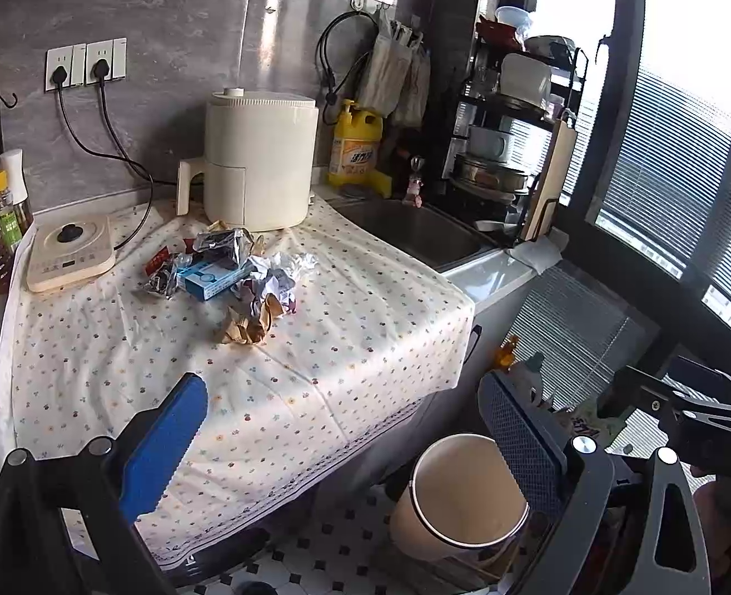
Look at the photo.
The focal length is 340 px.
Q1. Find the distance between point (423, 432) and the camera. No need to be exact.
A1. Around 99 cm

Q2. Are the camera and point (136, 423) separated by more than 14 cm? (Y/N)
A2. N

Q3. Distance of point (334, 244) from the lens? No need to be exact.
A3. Around 64 cm

